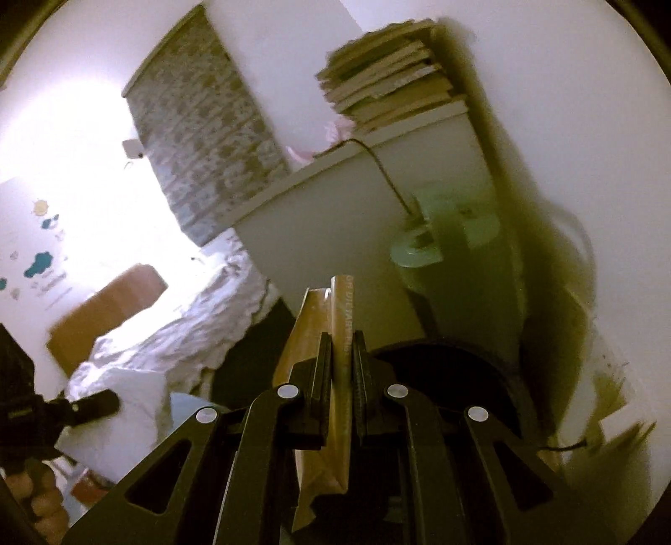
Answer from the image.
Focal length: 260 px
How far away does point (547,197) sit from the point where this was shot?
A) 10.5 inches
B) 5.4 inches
A)
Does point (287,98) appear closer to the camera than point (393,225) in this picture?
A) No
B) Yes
A)
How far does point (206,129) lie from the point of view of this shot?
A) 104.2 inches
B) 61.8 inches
B)
